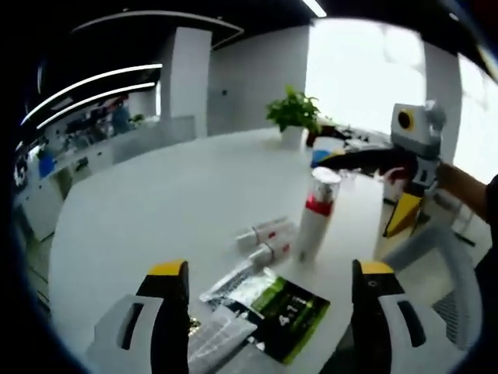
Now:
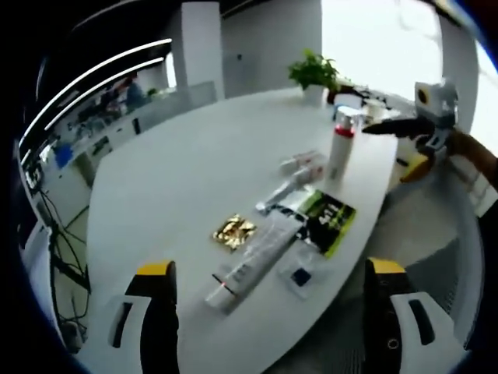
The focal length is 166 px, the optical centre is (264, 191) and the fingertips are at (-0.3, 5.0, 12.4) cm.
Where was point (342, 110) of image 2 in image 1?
[319, 175]
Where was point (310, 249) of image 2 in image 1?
[264, 356]
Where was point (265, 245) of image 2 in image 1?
[204, 351]
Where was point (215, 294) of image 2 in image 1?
out of view
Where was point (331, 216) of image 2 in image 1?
[295, 314]
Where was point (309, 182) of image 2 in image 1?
[271, 264]
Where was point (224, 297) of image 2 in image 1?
out of view
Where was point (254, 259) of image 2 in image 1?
[193, 365]
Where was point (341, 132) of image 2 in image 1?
[316, 206]
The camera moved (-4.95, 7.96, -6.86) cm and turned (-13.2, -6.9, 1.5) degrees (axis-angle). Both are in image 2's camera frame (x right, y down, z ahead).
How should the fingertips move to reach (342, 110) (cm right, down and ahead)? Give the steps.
In image 1: (319, 175)
Lens distortion: too large to triangulate
Depth by eye: about 24.5 cm
Right of the camera: about 13.9 cm
Down from the camera: about -14.5 cm
From the fingertips = (right, down, depth) - fingertips = (13.9, -14.5, 24.5) - (-0.3, 5.0, 12.4) = (14.2, -19.5, 12.1) cm
If I closed now, would that point be between the fingertips? no
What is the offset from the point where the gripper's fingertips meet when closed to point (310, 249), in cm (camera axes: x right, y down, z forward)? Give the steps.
In image 1: (264, 356)
Lens distortion: too large to triangulate
Depth by eye: about 23.8 cm
Right of the camera: about 7.1 cm
Down from the camera: about 8.9 cm
From the fingertips = (right, down, depth) - fingertips = (7.1, 8.9, 23.8) - (-0.3, 5.0, 12.4) = (7.4, 3.9, 11.4) cm
If I closed now, would that point be between the fingertips? no
